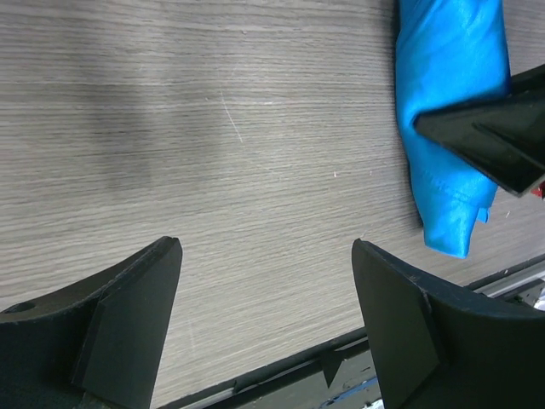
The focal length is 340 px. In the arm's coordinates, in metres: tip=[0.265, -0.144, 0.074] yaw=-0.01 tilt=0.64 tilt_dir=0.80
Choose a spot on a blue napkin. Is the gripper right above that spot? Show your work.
Blue napkin: pixel (451, 50)
Spot straight below the gripper: (217, 197)
Gap right in the image: about 0.134 m
Gap up in the image: about 0.082 m
Image right, in the arm's axes = (cos(yaw), sin(yaw)) = (cos(-0.01), sin(-0.01)) = (1.000, -0.010)
Image up, in the arm's axes = (-sin(yaw), cos(yaw)) = (0.010, 1.000)
Move = gap right * image right + gap up * image up = 0.134 * (1.000, -0.010) + 0.082 * (0.010, 1.000) = (0.135, 0.081) m
New position = tip + move = (0.265, -0.144) + (0.135, 0.081) = (0.400, -0.063) m
Distance to move = sqrt(0.135^2 + 0.081^2) = 0.157 m
Lined up (within 0.02 m)? 0.157 >= 0.02, so no
